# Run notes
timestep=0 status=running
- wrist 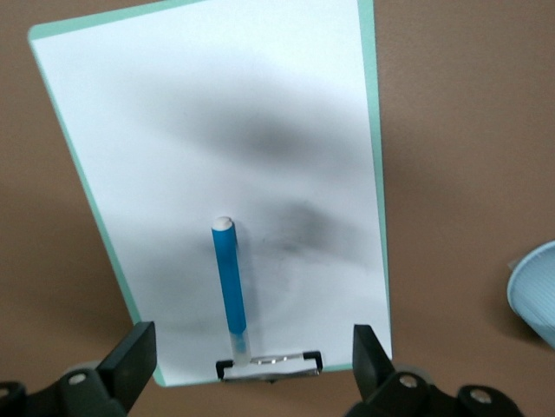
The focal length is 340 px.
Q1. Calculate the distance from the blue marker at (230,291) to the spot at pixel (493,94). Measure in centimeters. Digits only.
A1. 23.6

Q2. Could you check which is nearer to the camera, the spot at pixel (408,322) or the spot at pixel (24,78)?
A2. spot at pixel (24,78)

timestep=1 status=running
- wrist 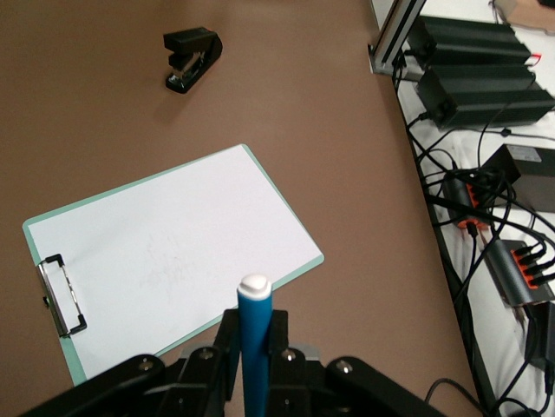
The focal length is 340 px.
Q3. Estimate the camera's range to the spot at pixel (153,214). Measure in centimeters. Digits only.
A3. 43.6

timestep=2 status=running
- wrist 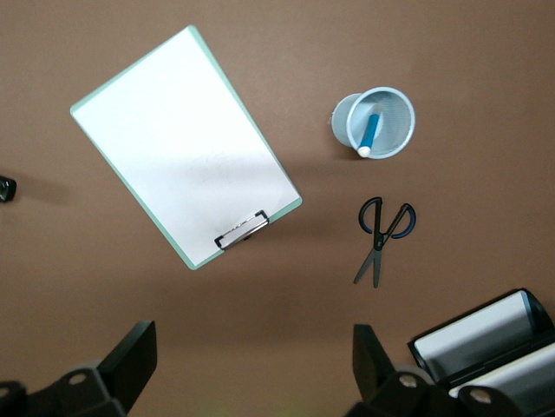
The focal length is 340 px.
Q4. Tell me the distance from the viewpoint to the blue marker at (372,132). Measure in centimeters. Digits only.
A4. 44.7

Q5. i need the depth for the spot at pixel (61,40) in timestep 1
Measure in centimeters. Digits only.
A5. 57.2

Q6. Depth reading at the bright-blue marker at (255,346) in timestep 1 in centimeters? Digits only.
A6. 14.7

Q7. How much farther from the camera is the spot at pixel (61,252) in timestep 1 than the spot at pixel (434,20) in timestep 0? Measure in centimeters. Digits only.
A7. 17.9

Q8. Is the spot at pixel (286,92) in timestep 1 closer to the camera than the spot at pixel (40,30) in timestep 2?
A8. no

